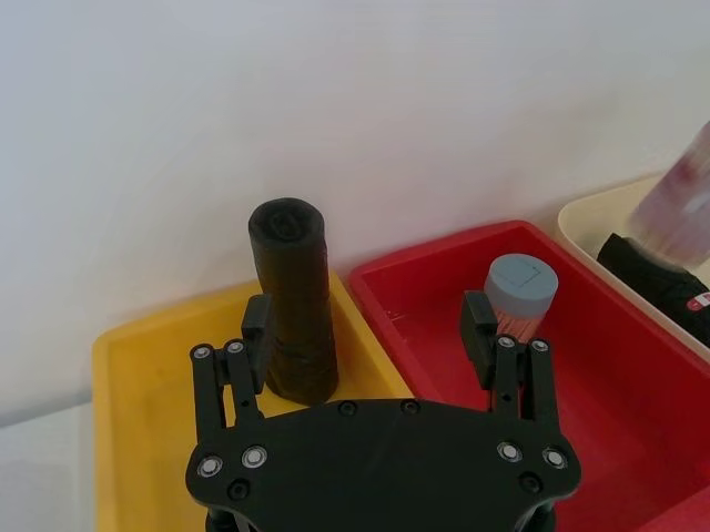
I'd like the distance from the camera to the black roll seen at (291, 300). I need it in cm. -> 25.6 cm.
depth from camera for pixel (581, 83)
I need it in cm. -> 35.0 cm.
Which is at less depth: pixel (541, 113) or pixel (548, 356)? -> Pixel (548, 356).
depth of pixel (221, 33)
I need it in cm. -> 23.2 cm.
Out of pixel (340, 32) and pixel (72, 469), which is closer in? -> Pixel (340, 32).
